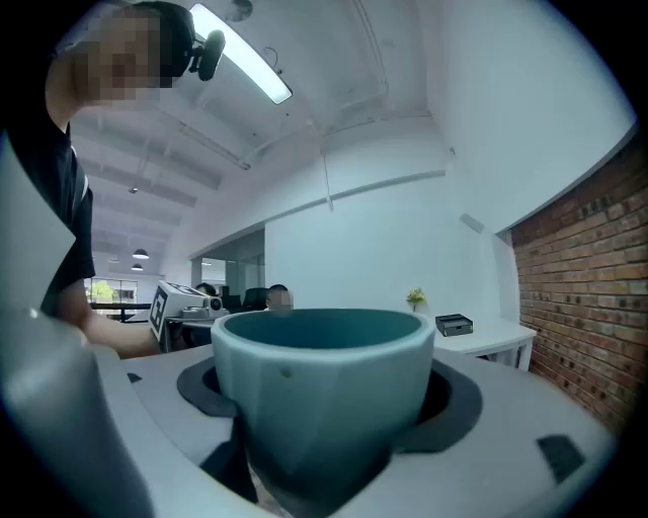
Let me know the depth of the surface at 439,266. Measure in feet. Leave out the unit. 3.7
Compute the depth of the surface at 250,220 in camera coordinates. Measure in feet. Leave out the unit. 7.1
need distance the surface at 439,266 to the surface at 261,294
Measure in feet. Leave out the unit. 5.5
